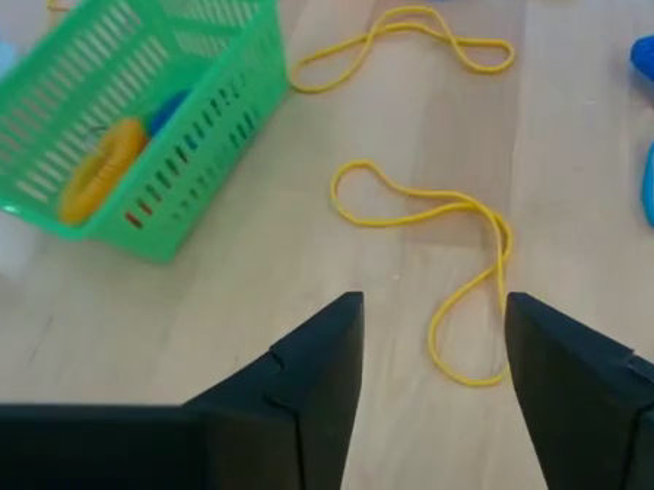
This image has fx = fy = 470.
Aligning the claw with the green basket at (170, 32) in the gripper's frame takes 0.145 m to the left and 0.072 m up.
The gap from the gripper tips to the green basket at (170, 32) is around 0.267 m.
